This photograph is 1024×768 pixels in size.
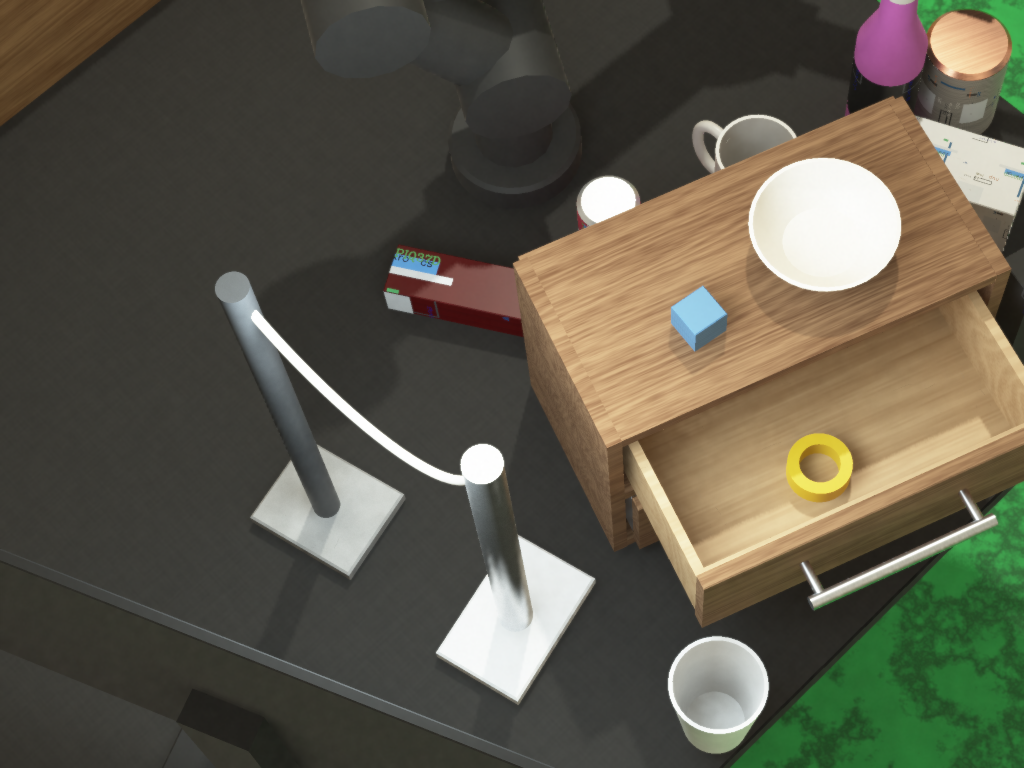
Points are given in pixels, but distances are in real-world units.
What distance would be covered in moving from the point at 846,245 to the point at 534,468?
0.35 metres

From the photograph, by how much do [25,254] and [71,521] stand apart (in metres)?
0.27

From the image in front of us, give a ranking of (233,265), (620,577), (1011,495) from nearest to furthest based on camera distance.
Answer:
(620,577) → (233,265) → (1011,495)

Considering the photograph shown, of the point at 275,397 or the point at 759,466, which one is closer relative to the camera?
the point at 275,397

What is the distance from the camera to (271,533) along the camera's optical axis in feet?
5.64

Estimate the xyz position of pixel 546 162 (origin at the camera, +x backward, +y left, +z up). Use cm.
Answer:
(-180.9, -3.1, 19.9)

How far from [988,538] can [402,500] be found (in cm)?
90.1

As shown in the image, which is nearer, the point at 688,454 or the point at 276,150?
the point at 688,454

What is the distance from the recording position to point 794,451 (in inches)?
61.56

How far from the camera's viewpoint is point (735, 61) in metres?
1.88

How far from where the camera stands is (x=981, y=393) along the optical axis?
5.227 feet

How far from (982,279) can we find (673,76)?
46.3cm

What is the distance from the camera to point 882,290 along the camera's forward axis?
1519 mm

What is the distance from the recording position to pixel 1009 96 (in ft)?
8.46

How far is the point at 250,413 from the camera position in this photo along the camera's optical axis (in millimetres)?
1766

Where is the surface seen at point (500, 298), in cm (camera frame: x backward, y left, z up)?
(-175.4, 1.0, 7.4)

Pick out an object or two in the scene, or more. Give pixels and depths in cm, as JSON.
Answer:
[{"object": "can", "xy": [964, 69], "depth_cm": 173.1}, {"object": "cup", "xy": [717, 692], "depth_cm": 163.1}]

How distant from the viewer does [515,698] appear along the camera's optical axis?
163.1cm
